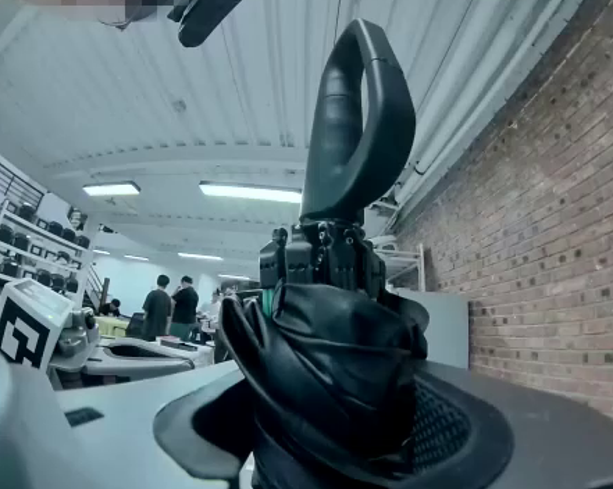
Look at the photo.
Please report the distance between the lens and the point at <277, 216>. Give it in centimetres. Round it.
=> approx. 359 centimetres
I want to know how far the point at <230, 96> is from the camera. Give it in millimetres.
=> approx. 1570 millimetres
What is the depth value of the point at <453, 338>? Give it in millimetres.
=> approx. 986 millimetres
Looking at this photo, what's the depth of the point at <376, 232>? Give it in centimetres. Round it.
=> approx. 289 centimetres
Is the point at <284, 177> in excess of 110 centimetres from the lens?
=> yes
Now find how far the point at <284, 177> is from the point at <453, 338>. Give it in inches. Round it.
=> approx. 95 inches
